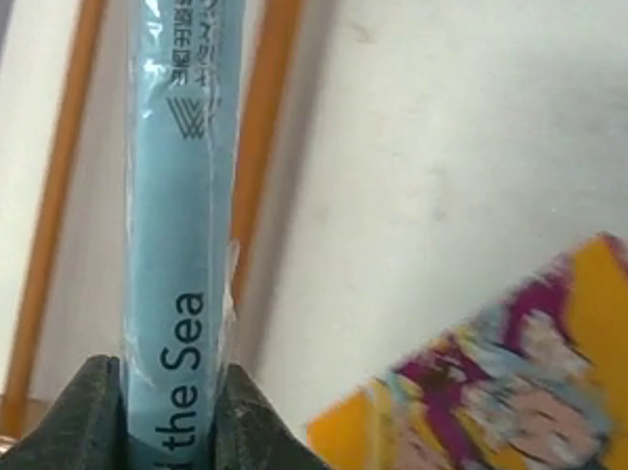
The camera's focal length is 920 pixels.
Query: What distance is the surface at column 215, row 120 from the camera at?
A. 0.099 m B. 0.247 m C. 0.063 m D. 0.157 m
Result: A
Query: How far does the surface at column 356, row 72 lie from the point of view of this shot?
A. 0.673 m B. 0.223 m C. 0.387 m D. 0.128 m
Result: C
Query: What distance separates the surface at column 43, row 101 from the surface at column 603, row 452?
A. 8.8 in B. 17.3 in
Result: B
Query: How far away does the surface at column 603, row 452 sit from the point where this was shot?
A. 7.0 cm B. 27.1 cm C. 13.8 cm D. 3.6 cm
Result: B
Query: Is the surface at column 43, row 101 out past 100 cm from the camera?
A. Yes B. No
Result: B
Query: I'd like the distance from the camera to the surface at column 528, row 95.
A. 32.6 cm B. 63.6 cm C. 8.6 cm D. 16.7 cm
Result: A
